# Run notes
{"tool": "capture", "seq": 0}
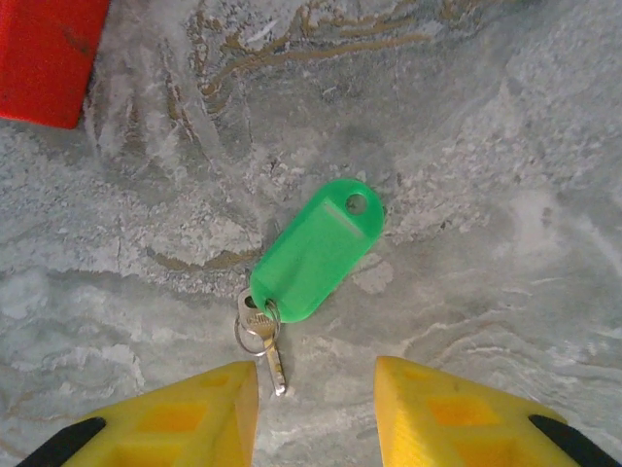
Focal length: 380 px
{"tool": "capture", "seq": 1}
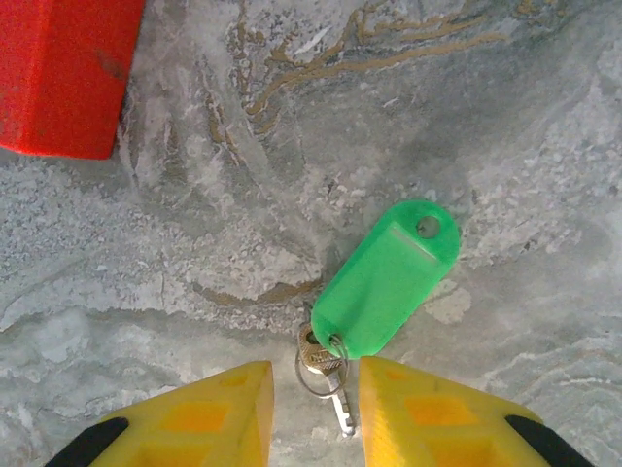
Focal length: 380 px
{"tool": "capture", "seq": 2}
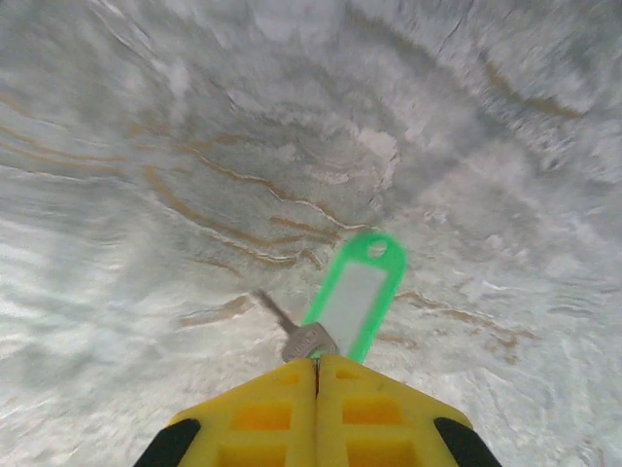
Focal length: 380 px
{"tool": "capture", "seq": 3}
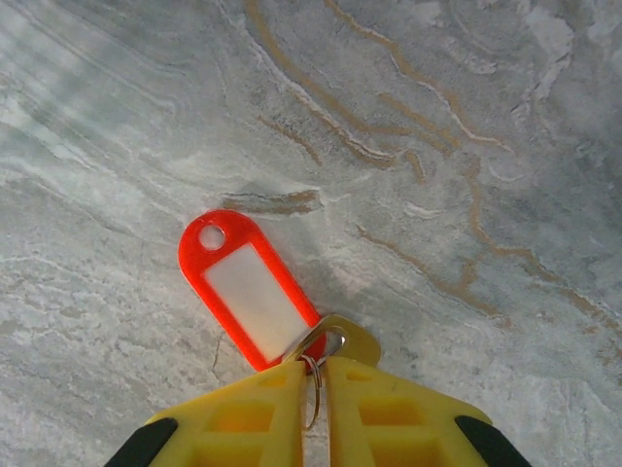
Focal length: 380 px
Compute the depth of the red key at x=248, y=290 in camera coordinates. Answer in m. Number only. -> 0.097
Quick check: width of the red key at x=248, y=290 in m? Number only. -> 0.023
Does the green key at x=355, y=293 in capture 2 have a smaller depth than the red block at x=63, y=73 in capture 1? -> no
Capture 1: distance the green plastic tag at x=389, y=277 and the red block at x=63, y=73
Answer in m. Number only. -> 0.095
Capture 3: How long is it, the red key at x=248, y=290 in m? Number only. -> 0.041
